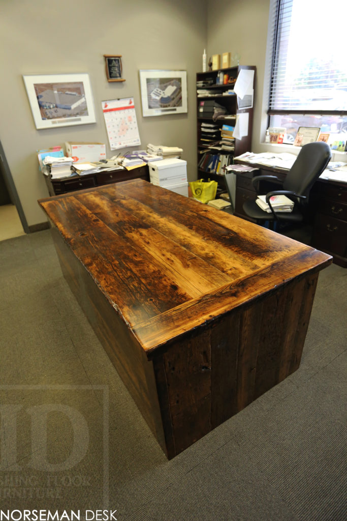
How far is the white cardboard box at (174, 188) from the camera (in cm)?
392.0
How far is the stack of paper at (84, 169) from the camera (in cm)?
340.6
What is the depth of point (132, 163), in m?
3.74
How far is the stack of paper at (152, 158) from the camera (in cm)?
386.5
